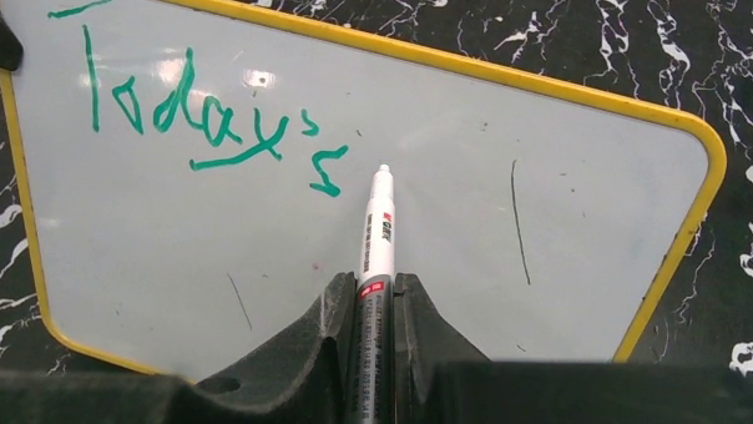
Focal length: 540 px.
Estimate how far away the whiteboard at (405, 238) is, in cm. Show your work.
Real size ≈ 29.3 cm
Endpoints: (12, 144), (657, 298)
Size in pixels = sqrt((657 - 12)^2 + (298 - 144)^2) = 663 px
Depth = focal length * real size / size in pixels = 540 * 29.3 / 663 = 23.9 cm
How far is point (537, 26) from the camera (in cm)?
48.0
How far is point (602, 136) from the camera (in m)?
0.191
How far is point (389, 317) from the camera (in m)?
0.106
